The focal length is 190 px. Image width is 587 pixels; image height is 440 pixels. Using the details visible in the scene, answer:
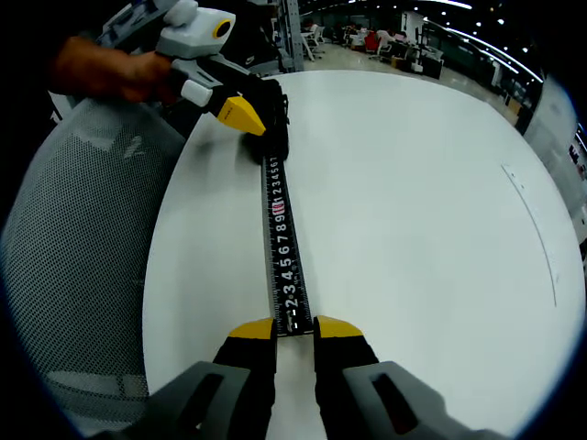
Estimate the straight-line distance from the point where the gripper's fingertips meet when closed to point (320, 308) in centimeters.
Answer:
1.6

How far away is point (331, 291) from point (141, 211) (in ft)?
0.829

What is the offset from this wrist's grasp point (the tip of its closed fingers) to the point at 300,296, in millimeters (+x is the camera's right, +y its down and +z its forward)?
(-2, -17, -6)

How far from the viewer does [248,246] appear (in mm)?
166

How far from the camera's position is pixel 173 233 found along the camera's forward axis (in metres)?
0.181

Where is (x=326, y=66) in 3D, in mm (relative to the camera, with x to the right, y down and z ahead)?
(540, -2973, 2653)

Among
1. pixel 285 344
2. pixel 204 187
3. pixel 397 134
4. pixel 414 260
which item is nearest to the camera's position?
pixel 285 344

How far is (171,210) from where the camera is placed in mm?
198

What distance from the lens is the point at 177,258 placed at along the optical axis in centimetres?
16.5

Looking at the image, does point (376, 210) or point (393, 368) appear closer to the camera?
point (393, 368)

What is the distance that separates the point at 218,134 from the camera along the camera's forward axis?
10.69 inches

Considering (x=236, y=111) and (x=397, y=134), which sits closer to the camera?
(x=236, y=111)

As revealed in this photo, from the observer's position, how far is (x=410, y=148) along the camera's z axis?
8.53 inches

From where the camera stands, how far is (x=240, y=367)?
6.1cm

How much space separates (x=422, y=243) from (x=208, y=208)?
0.216 m

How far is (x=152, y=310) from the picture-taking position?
138 millimetres

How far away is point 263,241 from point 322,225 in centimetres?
5.3

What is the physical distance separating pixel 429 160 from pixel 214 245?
0.277m

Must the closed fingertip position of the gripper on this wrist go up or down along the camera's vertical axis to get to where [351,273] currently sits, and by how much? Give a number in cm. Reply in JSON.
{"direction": "up", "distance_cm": 2.5}

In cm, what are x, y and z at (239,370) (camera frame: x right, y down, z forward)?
(-2.1, 5.4, 5.5)

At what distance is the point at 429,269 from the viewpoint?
0.452 ft

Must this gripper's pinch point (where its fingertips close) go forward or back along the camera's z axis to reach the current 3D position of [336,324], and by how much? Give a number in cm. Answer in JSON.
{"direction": "back", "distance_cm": 3.2}

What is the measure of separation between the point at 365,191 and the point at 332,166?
4.8cm

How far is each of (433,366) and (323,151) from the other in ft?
0.822

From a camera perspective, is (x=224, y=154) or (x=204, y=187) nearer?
(x=204, y=187)

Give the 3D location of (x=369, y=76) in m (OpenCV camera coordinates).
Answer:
(0.200, -0.416, 0.389)

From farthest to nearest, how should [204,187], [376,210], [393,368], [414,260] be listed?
[204,187]
[376,210]
[414,260]
[393,368]
